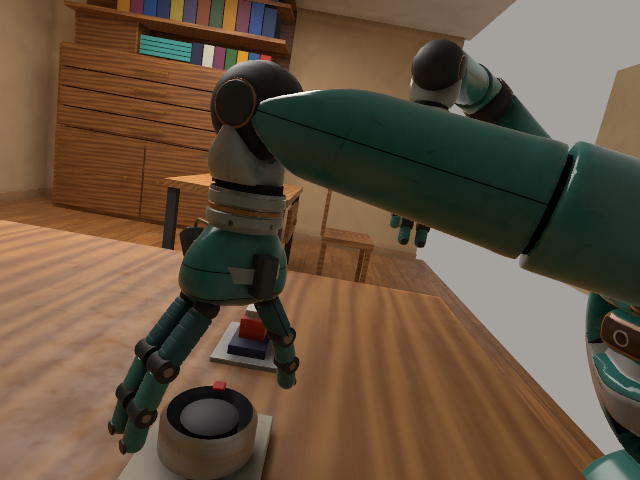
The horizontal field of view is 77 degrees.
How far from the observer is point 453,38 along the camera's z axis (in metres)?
4.618

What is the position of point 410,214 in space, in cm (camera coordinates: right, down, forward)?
(5.6, -1.6, 24.6)

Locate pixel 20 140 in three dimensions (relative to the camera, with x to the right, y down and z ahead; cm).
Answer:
(-340.7, -113.2, 454.2)

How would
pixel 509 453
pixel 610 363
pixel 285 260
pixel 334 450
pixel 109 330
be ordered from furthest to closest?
1. pixel 610 363
2. pixel 109 330
3. pixel 509 453
4. pixel 334 450
5. pixel 285 260

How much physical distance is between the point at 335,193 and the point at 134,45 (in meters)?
2.789

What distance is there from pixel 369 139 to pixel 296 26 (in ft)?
16.518

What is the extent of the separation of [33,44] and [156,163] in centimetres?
194.4

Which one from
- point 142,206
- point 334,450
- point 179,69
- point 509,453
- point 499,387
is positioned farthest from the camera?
point 142,206

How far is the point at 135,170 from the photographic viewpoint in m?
4.459

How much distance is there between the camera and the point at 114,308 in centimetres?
63.1

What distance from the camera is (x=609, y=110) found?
511.5 cm

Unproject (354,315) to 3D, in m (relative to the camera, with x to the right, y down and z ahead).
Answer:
(0.068, 0.148, 0.782)

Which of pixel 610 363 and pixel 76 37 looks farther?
pixel 76 37

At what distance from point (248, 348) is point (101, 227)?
4.128 metres

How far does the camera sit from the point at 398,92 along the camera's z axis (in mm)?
4749

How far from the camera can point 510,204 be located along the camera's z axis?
209 mm

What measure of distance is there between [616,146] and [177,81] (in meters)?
5.207

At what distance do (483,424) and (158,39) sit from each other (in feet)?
15.809

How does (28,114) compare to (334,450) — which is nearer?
(334,450)

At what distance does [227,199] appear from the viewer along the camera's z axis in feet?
0.925

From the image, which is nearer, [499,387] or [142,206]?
[499,387]

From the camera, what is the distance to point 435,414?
500mm

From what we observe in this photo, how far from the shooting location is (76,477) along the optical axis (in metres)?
0.325
